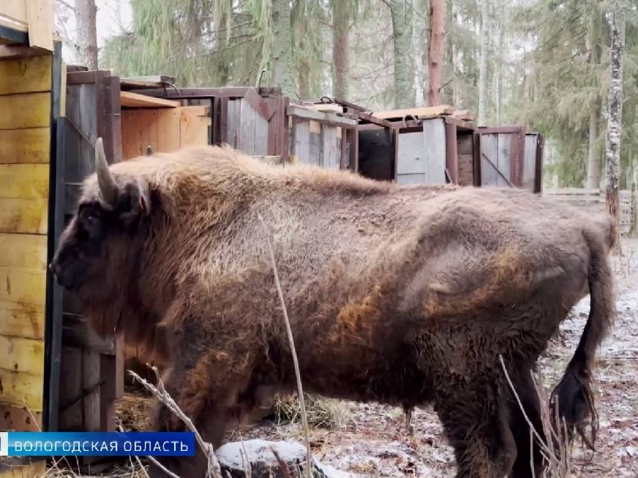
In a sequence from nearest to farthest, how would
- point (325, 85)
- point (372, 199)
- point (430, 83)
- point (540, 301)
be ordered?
point (540, 301)
point (372, 199)
point (430, 83)
point (325, 85)

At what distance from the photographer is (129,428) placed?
5252mm

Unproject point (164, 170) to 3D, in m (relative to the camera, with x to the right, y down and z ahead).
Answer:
(-0.92, -0.41, 4.13)

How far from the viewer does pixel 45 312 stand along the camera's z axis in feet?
14.3

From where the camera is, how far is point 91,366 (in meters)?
4.71

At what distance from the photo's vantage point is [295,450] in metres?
4.17

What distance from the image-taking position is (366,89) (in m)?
42.4

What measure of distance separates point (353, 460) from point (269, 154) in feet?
8.25

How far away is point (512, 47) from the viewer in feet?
128

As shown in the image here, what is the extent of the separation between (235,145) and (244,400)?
7.81 ft

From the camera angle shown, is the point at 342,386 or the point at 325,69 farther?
the point at 325,69

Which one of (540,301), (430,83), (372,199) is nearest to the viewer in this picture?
(540,301)

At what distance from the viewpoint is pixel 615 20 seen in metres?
14.5

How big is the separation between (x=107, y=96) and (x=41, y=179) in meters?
0.68

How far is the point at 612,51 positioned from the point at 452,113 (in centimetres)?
683

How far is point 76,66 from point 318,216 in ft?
7.14

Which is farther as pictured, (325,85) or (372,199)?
(325,85)

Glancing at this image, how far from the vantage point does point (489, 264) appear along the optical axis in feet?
10.8

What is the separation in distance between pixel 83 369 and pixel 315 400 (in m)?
1.88

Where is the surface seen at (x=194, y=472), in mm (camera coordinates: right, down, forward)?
(-681, 1275, 3809)

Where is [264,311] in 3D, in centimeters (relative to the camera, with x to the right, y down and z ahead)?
(-28, 38, 364)

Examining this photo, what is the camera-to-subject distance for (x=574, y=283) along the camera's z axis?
3325mm

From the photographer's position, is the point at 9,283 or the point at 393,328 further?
the point at 9,283
